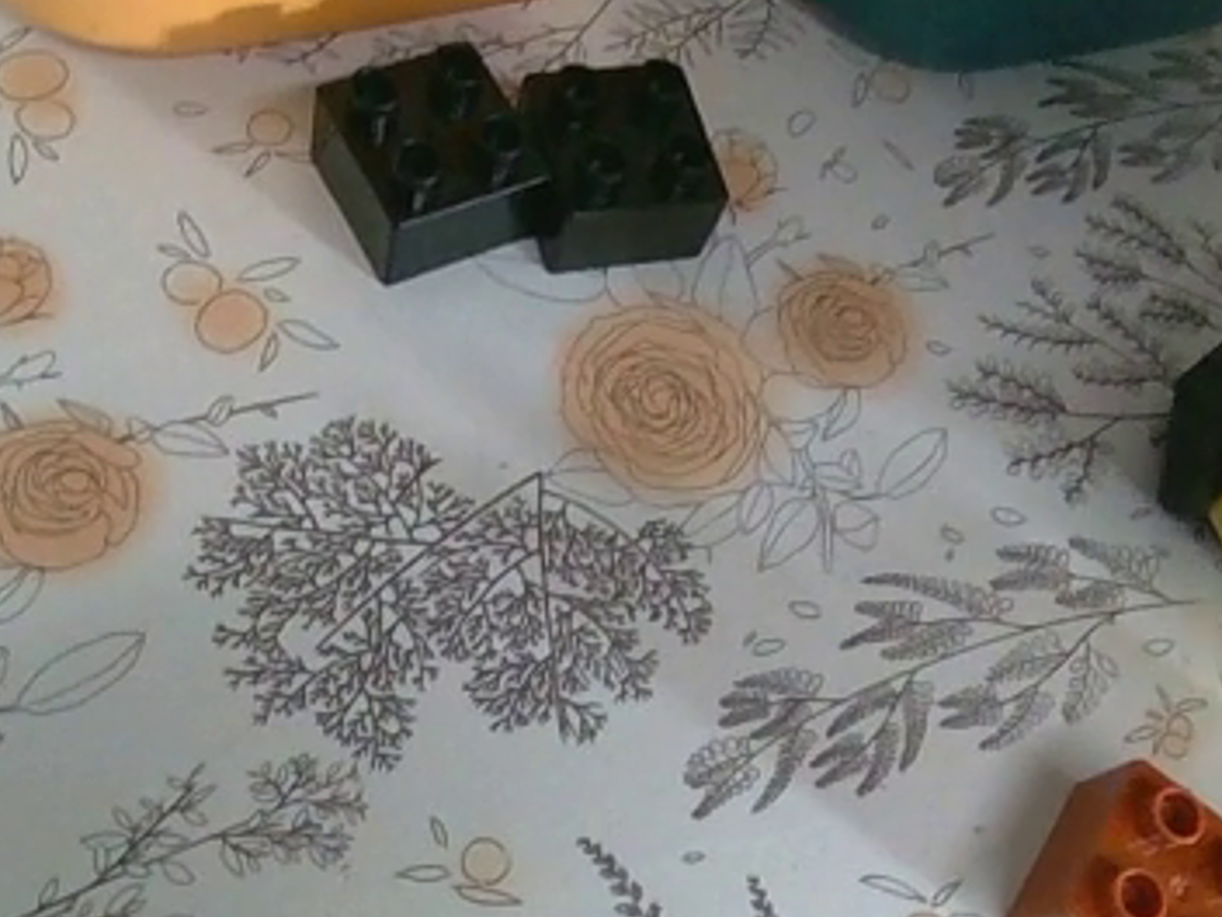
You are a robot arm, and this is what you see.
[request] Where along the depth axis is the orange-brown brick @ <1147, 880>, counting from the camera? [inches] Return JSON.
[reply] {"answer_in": 8.3}
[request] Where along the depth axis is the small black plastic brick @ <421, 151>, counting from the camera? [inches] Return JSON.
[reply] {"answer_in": 9.0}
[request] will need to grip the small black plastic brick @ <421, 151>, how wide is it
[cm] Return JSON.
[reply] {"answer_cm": 3.6}
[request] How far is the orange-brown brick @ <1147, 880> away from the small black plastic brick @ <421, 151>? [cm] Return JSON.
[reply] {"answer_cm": 16.7}
